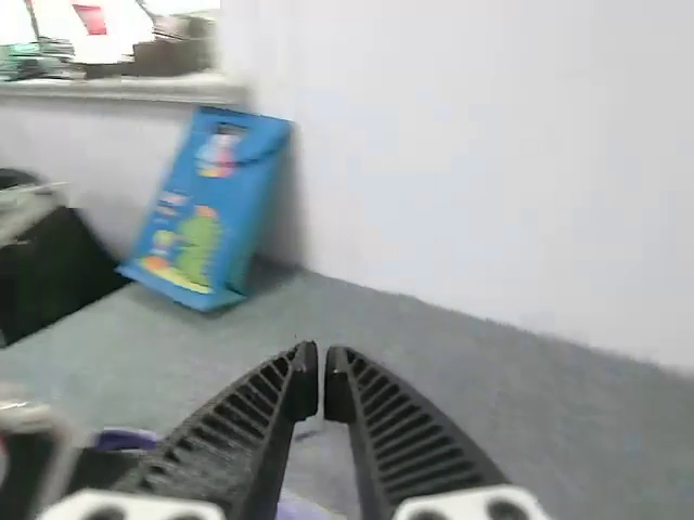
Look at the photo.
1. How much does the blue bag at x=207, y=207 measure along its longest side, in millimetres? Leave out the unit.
261
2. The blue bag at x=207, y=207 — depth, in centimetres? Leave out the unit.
63.5
